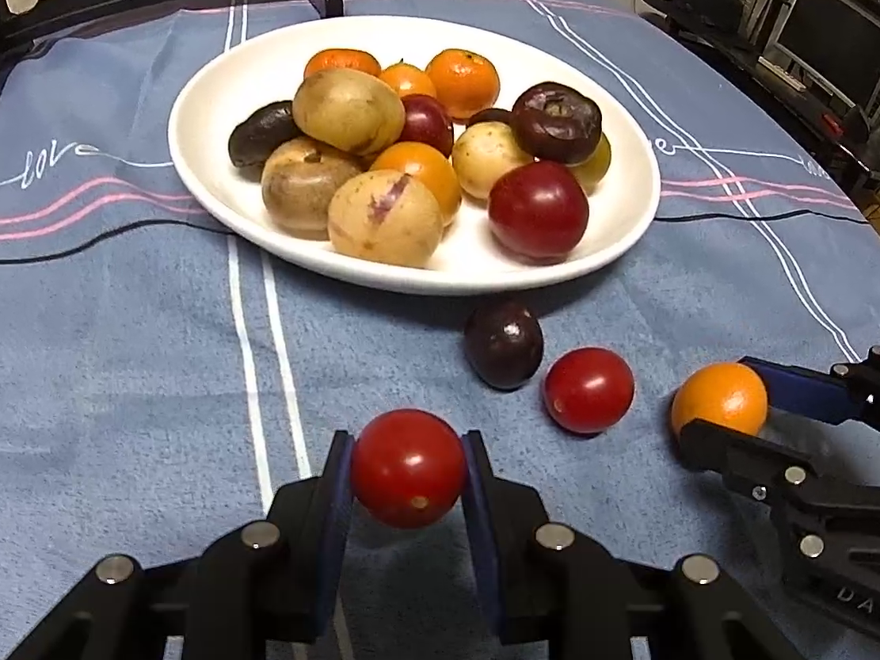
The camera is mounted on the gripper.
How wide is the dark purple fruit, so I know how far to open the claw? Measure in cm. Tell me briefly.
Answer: Probably around 2.8 centimetres.
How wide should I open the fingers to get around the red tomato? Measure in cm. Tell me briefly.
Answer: About 2.6 centimetres, judging by the image.
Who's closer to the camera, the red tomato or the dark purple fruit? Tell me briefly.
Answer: The red tomato is closest.
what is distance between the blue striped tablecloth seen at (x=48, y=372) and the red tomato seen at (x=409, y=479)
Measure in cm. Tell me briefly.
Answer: It comes to 15.1 centimetres.
